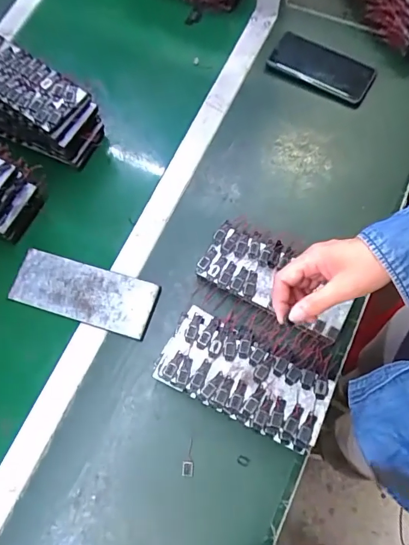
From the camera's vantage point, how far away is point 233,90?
2.413 ft

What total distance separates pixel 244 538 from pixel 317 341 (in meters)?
0.251

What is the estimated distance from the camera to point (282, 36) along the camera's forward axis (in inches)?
29.58

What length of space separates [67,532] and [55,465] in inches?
3.05

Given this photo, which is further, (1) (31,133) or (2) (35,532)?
(1) (31,133)

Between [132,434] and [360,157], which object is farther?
[360,157]

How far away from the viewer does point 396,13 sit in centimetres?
69.1

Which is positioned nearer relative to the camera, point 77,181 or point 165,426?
point 165,426

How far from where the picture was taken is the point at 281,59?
2.360 ft

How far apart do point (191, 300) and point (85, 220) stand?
249 millimetres

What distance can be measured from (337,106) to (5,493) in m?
0.728

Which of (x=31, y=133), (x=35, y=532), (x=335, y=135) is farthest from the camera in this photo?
(x=335, y=135)

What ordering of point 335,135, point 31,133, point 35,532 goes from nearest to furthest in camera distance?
point 35,532
point 31,133
point 335,135

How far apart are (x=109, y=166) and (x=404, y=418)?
1.761 feet

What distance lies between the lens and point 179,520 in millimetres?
481

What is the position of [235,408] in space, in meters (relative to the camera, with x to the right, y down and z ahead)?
(0.036, 0.161, 0.489)

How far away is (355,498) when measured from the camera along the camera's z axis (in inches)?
43.37

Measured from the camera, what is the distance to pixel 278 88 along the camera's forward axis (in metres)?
0.698

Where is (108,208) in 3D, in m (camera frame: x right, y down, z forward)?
(-0.159, -0.104, 0.706)

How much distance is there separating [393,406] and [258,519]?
207 millimetres

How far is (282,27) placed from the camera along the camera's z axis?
29.90 inches

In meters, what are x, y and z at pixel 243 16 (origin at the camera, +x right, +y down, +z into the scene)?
(0.072, -0.482, 0.846)

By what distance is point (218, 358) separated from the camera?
0.511m
